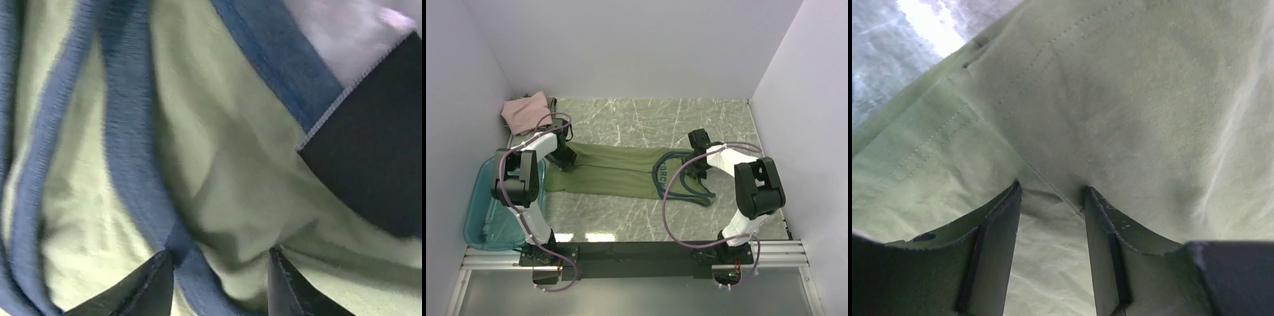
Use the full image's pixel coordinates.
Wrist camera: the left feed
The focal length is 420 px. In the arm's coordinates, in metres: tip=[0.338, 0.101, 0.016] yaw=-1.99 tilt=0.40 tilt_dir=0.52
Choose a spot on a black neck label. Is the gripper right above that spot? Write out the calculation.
Black neck label: at (407, 134)
Where the gripper would land: (220, 260)
Offset right in the image: about 0.051 m
Offset up in the image: about 0.057 m
Image right, in the arm's axes = (cos(yaw), sin(yaw)) = (cos(-1.99), sin(-1.99)) = (-0.407, -0.913)
Image up, in the arm's axes = (-sin(yaw), cos(yaw)) = (0.913, -0.407)
Move = offset right * image right + offset up * image up = 0.051 * (-0.407, -0.913) + 0.057 * (0.913, -0.407) = (0.031, -0.070) m
Goal = tip + move = (0.338, 0.101) + (0.031, -0.070) = (0.369, 0.031) m
Length of the move = sqrt(0.031^2 + (-0.070)^2) = 0.077 m
Lined up (within 0.02 m)? 0.077 >= 0.02, so no
